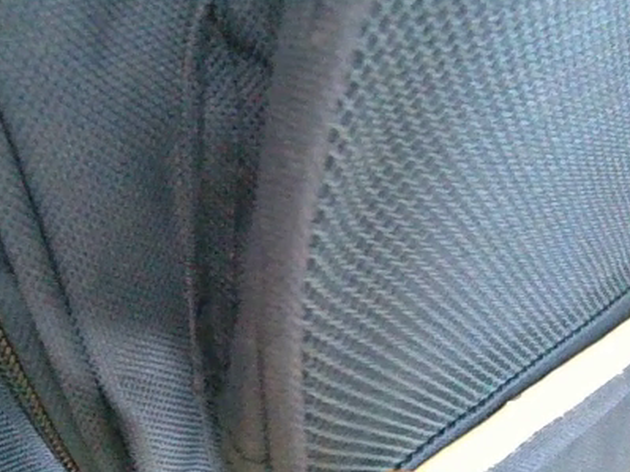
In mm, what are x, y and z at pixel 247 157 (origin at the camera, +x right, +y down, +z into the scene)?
(-9, -11, 86)

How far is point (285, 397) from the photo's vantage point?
8.8 centimetres

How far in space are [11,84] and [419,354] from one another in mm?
74

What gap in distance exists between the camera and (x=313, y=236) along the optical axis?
0.081 metres

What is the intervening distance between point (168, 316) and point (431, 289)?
0.042 m

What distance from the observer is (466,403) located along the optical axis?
0.121 metres

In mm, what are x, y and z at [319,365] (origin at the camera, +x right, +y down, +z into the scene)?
(1, 19, 90)

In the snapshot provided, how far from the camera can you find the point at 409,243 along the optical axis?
0.093 m

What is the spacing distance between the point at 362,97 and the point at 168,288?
1.62 inches

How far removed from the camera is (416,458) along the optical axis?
0.115 m

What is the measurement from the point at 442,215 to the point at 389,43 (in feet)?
0.096

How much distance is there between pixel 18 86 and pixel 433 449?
9.5 centimetres

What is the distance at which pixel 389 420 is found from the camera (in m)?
0.106

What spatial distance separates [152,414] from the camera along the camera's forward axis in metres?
0.095

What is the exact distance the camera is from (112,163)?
84 millimetres

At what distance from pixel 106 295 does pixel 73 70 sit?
0.104 ft

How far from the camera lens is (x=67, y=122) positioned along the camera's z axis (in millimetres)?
78

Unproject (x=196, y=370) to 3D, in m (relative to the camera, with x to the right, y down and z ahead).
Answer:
(-0.019, 0.022, 0.098)

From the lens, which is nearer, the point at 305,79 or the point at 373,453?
the point at 305,79
